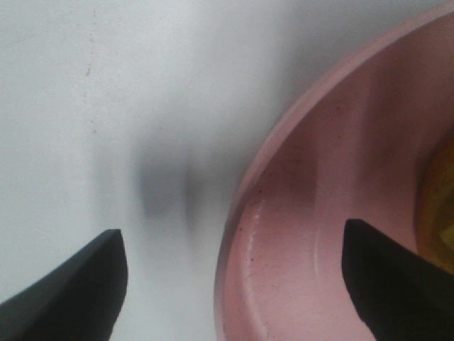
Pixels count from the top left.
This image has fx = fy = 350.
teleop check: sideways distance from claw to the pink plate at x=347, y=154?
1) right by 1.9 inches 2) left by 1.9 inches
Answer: 1
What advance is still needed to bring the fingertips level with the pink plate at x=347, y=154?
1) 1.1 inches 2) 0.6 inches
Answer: 1
